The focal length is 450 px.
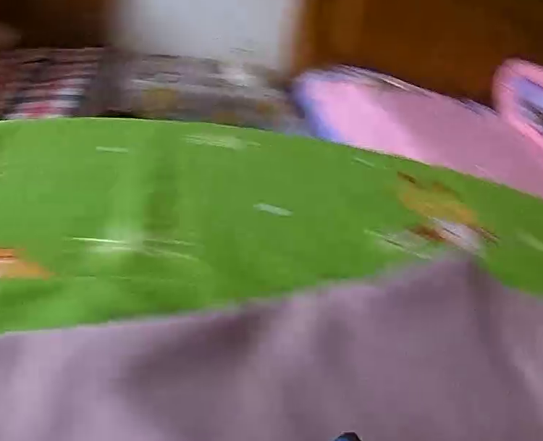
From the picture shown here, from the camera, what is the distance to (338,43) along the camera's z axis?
148.7 cm

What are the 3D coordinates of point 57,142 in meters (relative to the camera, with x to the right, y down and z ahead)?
(-0.197, -0.082, 0.391)

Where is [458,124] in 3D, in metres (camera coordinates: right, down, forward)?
(0.574, -0.311, 1.264)

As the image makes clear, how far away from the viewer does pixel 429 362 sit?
24.0 cm

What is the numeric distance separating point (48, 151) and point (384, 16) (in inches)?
55.68

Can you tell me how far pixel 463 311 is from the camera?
0.276 metres

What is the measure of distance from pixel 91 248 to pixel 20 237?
0.052m

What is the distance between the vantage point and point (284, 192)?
1.294 ft

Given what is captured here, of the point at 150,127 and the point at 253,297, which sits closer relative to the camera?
the point at 253,297

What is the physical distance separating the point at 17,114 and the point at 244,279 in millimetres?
863

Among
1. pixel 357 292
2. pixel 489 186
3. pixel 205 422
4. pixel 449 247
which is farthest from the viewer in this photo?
pixel 489 186

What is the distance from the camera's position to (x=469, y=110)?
1489mm

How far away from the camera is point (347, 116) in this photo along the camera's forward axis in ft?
4.015

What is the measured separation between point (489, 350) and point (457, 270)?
0.188ft

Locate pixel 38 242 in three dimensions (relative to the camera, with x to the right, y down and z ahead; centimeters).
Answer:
(-15.2, 1.0, 26.9)

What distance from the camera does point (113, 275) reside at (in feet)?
0.849

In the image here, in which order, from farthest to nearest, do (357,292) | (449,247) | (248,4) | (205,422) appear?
(248,4) → (449,247) → (357,292) → (205,422)

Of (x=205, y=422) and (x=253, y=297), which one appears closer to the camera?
(x=205, y=422)

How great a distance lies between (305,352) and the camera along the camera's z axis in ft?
0.717

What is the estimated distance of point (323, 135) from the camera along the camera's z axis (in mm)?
1312

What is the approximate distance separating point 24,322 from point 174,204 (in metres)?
0.154

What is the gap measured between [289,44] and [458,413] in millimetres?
1567

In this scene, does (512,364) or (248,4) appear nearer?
(512,364)
